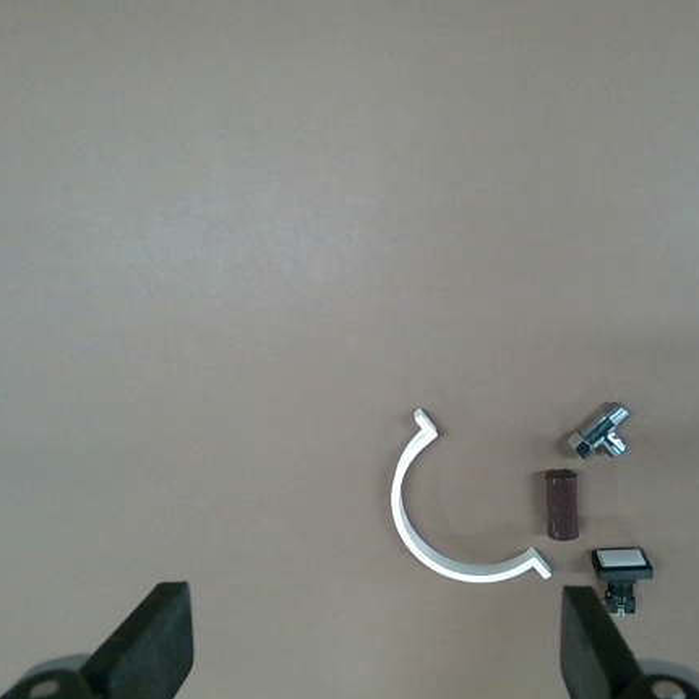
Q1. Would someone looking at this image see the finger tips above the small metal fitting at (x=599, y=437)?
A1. No.

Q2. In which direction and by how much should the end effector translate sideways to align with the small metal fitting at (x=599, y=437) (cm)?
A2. Right 17.7 centimeters.

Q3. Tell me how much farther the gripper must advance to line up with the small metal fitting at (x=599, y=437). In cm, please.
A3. About 40.8 centimeters.

